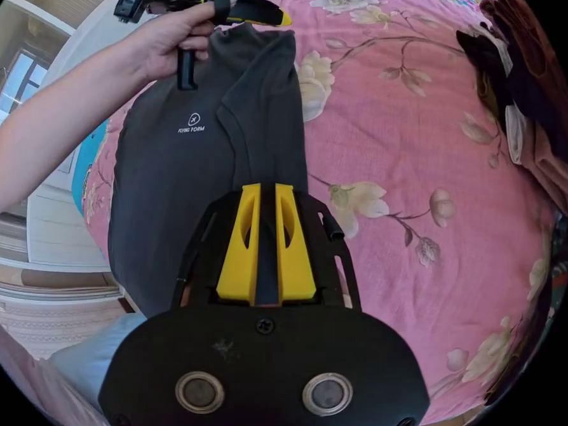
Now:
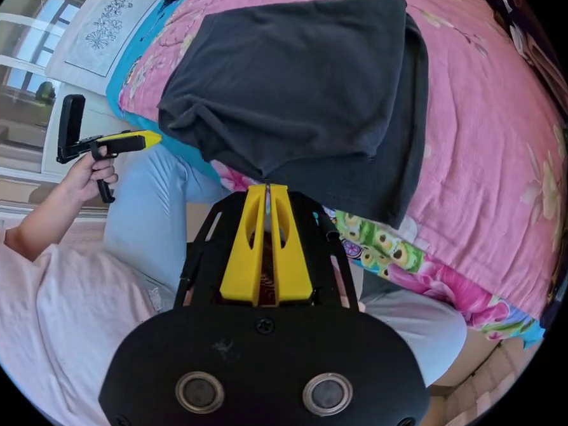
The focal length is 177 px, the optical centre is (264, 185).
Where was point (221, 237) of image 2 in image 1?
on the gripper
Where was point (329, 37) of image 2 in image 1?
hidden
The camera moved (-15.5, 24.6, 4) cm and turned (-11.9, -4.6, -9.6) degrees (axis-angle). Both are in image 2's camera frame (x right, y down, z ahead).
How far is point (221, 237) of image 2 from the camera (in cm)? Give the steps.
Same point in image 1: it moves with the camera, so can't triangulate
Depth by eye ~ 7.9 cm
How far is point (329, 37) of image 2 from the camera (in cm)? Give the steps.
Same point in image 1: hidden, so can't triangulate
Depth by eye ~ 17.7 cm
